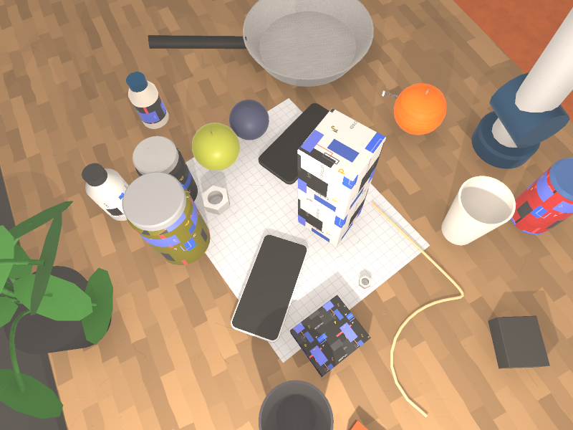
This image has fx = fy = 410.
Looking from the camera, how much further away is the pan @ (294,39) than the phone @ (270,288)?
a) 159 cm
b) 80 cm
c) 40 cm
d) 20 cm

d

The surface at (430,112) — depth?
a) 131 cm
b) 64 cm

b

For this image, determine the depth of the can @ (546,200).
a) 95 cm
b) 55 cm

b

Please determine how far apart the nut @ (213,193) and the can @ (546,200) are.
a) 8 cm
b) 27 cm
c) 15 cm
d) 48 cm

d

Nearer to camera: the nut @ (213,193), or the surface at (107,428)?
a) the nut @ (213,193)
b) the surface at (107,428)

b

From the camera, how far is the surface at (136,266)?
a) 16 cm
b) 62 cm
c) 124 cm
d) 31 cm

b

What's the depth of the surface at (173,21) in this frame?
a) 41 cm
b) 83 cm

b

